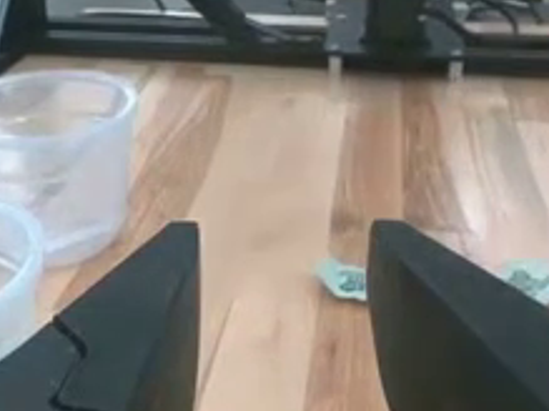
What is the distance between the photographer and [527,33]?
2.603 ft

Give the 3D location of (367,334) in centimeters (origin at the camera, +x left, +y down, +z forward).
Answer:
(-4.4, 6.1, 40.8)

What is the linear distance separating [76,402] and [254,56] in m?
0.723

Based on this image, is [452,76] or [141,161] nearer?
[141,161]

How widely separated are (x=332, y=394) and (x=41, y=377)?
1.033ft

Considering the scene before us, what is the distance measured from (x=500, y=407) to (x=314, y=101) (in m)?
0.624

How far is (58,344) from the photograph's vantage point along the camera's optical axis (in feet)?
0.233

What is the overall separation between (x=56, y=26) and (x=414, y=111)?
0.385 meters

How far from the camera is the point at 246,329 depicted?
0.409 metres

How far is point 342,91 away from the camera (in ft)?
2.312

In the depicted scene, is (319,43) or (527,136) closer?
(527,136)

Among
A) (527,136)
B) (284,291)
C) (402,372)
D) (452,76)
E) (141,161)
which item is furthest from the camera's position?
(452,76)

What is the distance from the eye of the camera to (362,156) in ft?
1.933

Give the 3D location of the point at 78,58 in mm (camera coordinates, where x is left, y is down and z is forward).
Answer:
(195, -145, 785)

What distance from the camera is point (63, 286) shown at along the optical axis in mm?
436

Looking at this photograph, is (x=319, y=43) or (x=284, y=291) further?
(x=319, y=43)

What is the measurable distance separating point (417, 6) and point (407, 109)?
0.116 meters

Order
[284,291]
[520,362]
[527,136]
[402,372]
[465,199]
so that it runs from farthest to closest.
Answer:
[527,136]
[465,199]
[284,291]
[402,372]
[520,362]

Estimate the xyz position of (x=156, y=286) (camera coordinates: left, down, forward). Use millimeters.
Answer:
(12, 8, 84)

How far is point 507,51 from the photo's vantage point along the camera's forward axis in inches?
29.66

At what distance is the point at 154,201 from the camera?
1.712 feet

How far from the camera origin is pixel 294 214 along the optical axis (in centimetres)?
51.2
